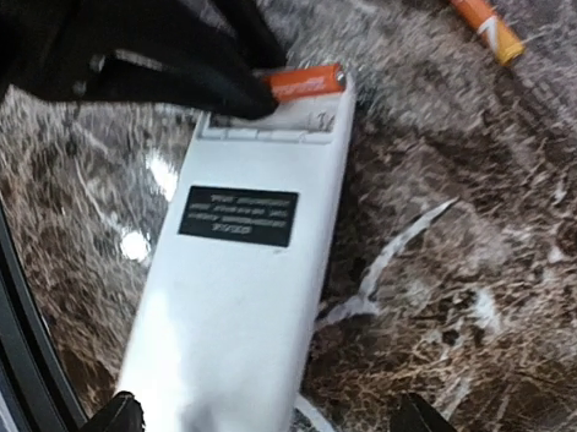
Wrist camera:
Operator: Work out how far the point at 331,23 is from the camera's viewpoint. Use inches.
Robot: About 6.1 in
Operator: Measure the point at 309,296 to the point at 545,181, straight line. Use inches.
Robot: About 3.6 in
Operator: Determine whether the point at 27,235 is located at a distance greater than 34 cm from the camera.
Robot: No
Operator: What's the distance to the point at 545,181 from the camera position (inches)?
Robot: About 5.0 in
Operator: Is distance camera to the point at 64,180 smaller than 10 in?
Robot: Yes
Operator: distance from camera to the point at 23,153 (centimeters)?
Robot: About 19.8 cm
